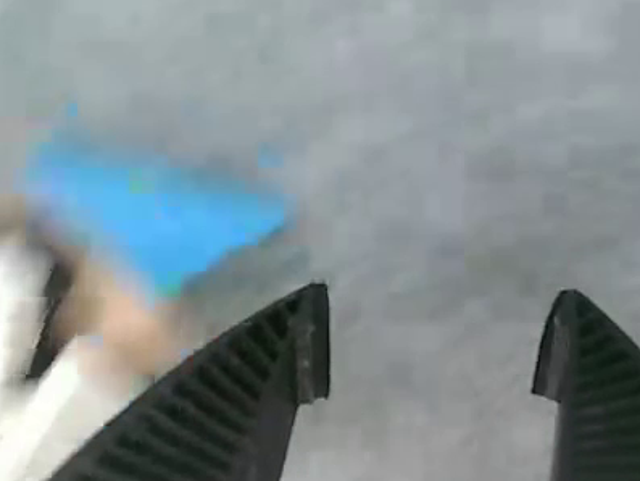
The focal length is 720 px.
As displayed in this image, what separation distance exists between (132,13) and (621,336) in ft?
0.295

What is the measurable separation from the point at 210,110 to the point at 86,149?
2.5cm

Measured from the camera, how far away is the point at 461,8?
10.4 cm

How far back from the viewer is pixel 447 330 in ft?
0.453

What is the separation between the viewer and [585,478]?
3.35 inches

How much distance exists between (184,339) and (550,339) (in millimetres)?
75

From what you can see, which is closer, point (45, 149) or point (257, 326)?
point (257, 326)

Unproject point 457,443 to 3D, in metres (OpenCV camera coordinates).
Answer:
(0.029, 0.043, 0.154)

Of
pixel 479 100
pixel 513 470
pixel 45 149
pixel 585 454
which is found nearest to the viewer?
pixel 585 454

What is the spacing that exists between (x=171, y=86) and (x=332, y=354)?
0.061 metres

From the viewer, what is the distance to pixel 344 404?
0.154 metres

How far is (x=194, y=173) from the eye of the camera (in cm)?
12.9

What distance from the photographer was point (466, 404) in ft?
0.485

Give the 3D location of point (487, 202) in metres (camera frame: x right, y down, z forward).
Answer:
(0.028, -0.006, 0.121)

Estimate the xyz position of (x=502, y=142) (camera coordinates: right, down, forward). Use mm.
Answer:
(29, -16, 115)

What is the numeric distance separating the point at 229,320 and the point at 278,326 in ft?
0.115

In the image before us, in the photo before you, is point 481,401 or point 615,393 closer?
point 615,393

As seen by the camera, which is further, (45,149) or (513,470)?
(513,470)

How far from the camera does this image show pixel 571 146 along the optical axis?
4.43 inches

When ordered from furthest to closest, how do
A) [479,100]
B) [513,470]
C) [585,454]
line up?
[513,470] → [479,100] → [585,454]

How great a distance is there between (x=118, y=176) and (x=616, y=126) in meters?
0.085

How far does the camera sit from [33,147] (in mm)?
133

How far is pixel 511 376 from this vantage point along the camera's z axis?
5.57 inches
